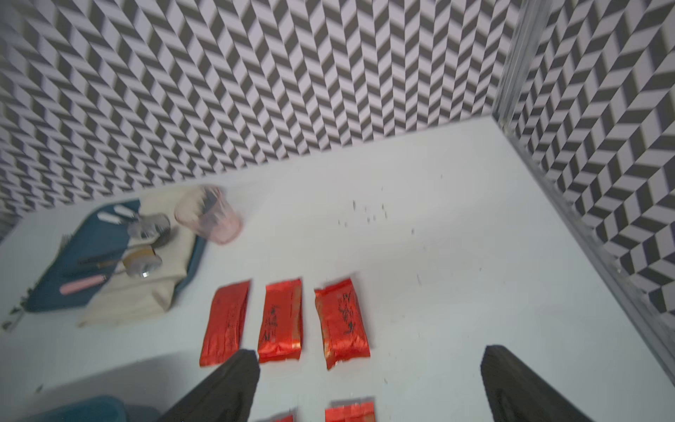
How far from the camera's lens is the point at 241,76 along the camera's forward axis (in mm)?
439

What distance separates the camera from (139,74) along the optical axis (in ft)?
1.388

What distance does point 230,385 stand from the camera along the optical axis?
7.3 cm

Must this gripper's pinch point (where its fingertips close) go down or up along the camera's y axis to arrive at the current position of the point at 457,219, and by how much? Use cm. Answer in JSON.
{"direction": "up", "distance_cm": 4.6}

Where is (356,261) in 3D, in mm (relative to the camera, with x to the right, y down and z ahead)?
(18, 65, 361)

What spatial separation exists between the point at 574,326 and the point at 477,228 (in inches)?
5.95

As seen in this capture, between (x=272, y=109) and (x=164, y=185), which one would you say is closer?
(x=272, y=109)

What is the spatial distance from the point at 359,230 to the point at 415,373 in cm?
19.9

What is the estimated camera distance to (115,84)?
431 mm

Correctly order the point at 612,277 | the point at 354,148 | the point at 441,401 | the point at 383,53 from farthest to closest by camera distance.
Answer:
1. the point at 354,148
2. the point at 383,53
3. the point at 612,277
4. the point at 441,401

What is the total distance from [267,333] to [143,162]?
1.677ft

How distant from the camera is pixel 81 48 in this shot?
38.7 cm

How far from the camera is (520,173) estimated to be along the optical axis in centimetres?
41.7

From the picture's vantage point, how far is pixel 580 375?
0.831 feet

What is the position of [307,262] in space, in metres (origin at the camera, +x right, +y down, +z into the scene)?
(-0.058, 0.068, 0.373)

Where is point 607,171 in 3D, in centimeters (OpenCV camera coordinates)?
(37.7, -6.1, 33.8)

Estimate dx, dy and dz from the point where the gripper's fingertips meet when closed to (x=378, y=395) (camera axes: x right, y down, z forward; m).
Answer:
(0.032, 0.137, 0.171)

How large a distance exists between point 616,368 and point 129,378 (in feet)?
1.919

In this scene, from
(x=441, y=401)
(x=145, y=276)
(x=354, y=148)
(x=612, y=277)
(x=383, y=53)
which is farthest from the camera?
(x=354, y=148)

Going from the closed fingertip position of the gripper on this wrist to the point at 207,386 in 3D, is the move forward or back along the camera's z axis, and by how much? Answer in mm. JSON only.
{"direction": "back", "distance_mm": 26}

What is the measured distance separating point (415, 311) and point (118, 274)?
47.2 cm

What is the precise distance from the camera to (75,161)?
0.527 m

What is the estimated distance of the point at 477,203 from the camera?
393 mm

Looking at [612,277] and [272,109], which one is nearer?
[612,277]

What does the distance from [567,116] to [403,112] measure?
0.276m

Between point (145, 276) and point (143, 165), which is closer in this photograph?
point (145, 276)

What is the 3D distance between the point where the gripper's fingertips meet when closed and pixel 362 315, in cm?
23.2
